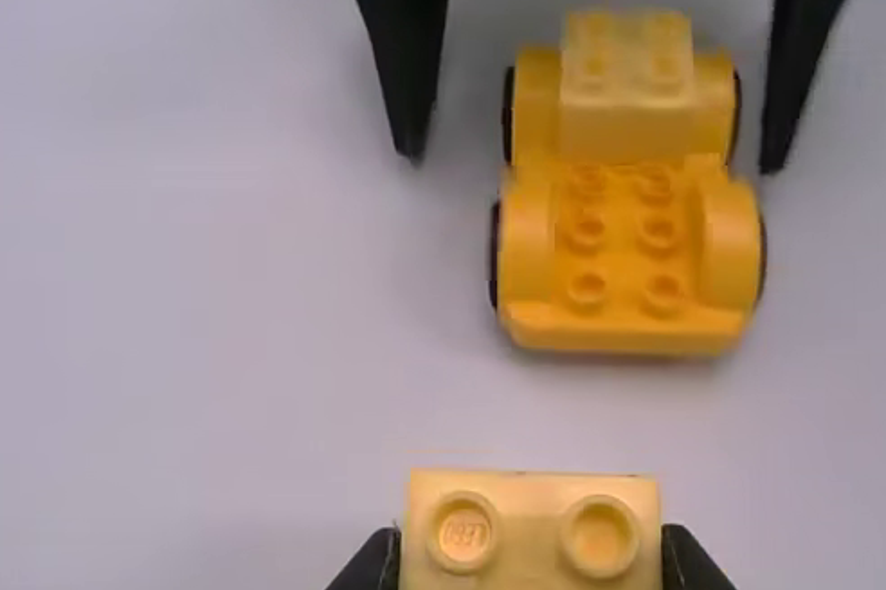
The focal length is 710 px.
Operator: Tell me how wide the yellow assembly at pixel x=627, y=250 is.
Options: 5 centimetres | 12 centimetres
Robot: 5 centimetres
